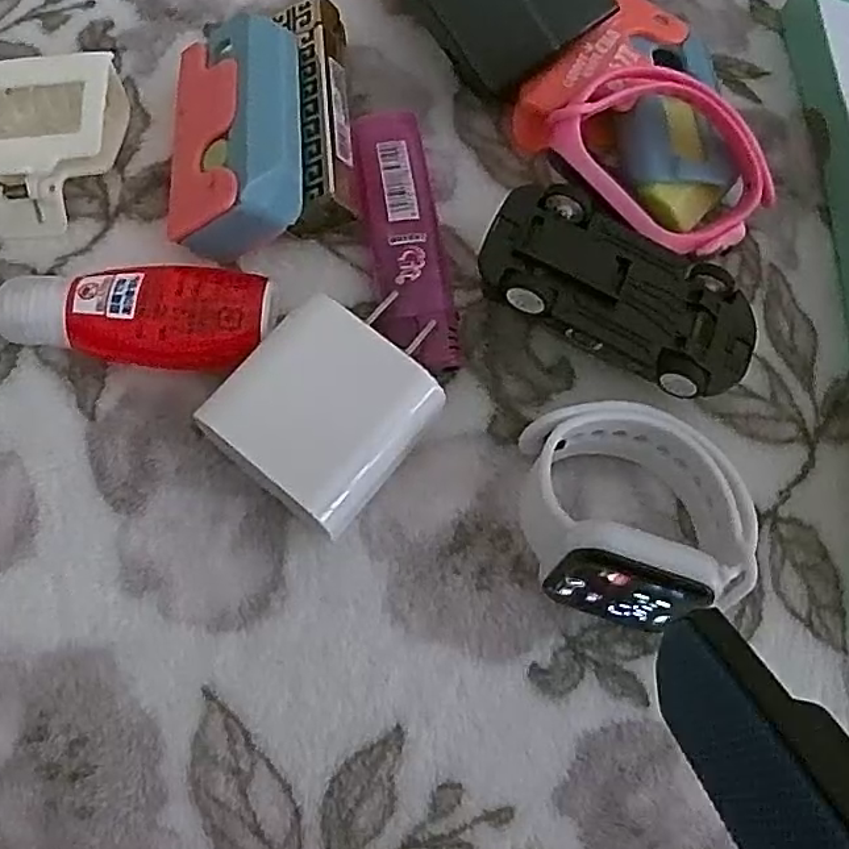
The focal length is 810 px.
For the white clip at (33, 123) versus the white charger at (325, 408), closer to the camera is the white charger.
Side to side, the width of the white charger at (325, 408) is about 40 millimeters.
